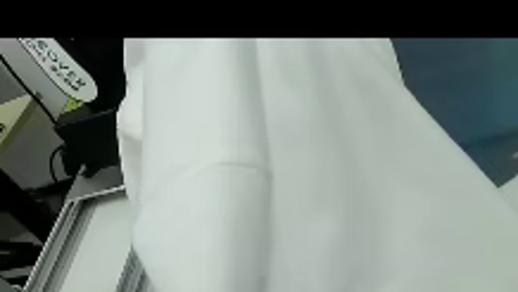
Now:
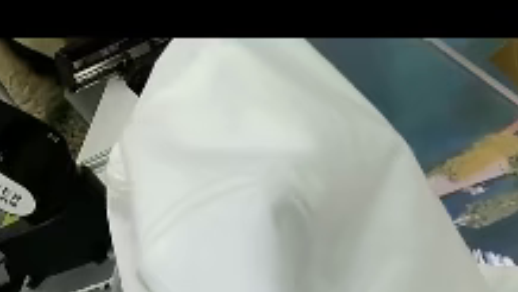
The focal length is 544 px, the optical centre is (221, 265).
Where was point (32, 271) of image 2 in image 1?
[87, 160]
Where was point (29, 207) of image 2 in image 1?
[91, 94]
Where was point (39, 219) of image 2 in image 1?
[100, 107]
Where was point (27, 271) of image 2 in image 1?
[83, 160]
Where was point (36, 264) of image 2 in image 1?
[93, 153]
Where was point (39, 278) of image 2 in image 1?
[93, 169]
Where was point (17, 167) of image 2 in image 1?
[83, 46]
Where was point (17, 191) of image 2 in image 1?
[82, 76]
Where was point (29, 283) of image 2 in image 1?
[84, 172]
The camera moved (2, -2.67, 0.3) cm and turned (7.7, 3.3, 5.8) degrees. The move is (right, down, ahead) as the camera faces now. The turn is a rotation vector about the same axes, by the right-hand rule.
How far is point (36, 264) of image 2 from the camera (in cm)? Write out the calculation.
Same point in image 1: (93, 153)
Lens distortion: small
With the camera's turn undone = (93, 153) rotated by (-7.7, -3.3, -5.8) degrees = (55, 241)
Shift in y = 241 − 264 = -23 px
Pixels from centre = 241 − 265 = -24 px
Depth = (focal length × move down − pixels from centre × move ahead) ÷ shift = (544 × (-2.67) − (-24) × 0.3) ÷ (-23) = (-1452.48 − (-7.2)) ÷ (-23) = -1445.28 ÷ (-23) = 62.8 cm
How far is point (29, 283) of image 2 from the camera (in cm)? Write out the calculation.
Same point in image 1: (84, 172)
Lens distortion: small
With the camera's turn undone = (84, 172) rotated by (-7.7, -3.3, -5.8) degrees = (47, 261)
Shift in y = 261 − 283 = -22 px
Pixels from centre = 261 − 265 = -4 px
Depth = (focal length × move down − pixels from centre × move ahead) ÷ shift = (544 × (-2.67) − (-4) × 0.3) ÷ (-22) = (-1452.48 − (-1.2)) ÷ (-22) = -1451.28 ÷ (-22) = 66.0 cm
